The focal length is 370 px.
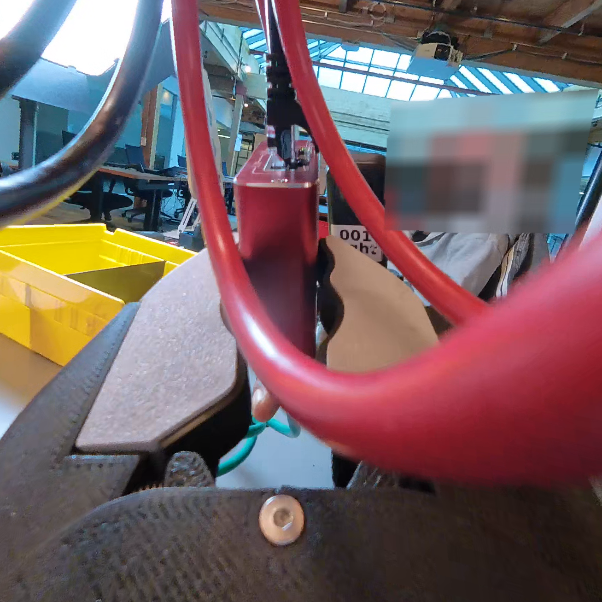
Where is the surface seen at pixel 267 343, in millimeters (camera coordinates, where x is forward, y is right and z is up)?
(69, -6, -7)

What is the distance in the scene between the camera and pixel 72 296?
13.19 inches

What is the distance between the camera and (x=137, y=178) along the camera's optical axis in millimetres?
2946

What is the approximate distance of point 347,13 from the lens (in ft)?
14.37

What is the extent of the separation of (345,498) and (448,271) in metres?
1.03

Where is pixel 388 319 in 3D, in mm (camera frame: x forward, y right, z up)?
(92, 21, -4)

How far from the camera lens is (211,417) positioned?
0.228 feet

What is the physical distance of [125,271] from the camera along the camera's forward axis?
475mm

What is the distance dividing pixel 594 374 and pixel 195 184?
77mm

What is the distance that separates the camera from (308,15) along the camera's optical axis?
441.8 centimetres

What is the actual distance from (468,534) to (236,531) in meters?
0.03

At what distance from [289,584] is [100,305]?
1.074ft

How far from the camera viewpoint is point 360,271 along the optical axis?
4.21 inches

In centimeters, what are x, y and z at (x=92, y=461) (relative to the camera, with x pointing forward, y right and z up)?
(6.2, -3.4, -2.6)

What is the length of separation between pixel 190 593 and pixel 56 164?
0.214ft

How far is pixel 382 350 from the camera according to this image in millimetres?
84

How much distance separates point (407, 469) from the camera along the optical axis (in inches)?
2.10
